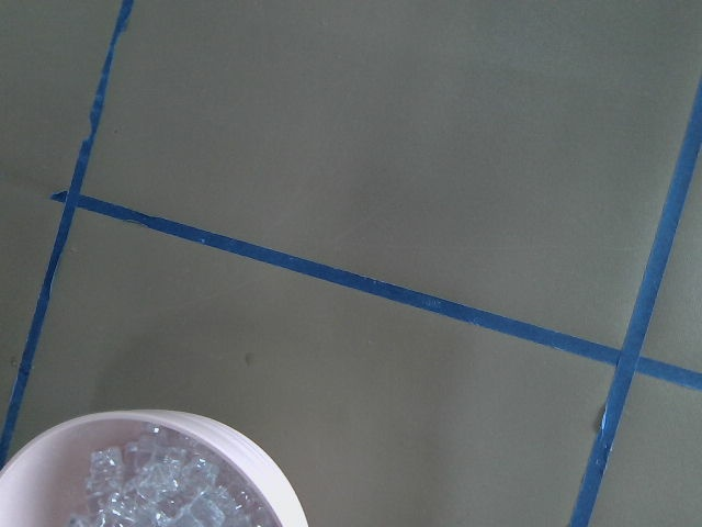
<question>What depth does the camera see pixel (189, 96) at? Reply in plain English.</question>
<answer>It's roughly 37 cm from the lens.</answer>
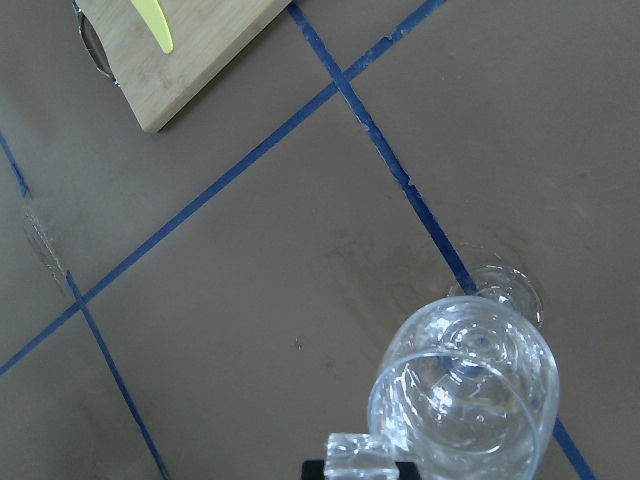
<question>What depth does the camera see pixel (562, 454) at? Reply in plain English.</question>
<answer>It's roughly 34 cm from the lens.</answer>
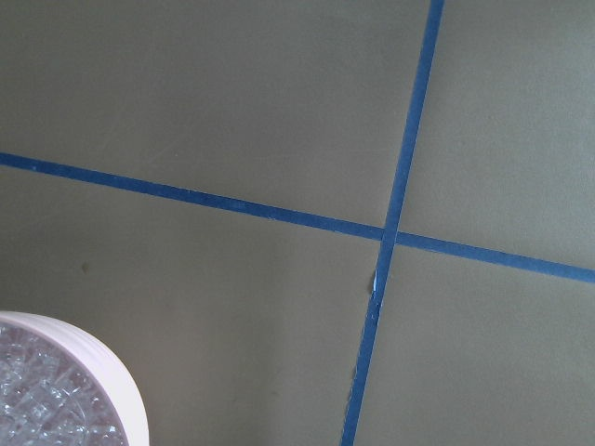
<question>What depth does the camera see pixel (261, 414) at? Reply in plain English.</question>
<answer>It's roughly 34 cm from the lens.</answer>
